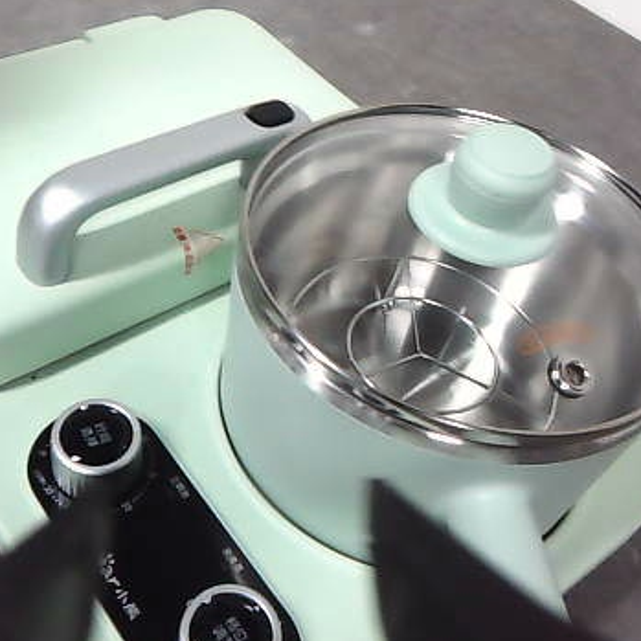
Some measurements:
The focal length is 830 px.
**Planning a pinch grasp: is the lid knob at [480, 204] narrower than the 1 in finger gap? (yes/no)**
No

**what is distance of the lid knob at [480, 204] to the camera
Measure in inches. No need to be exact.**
10 in

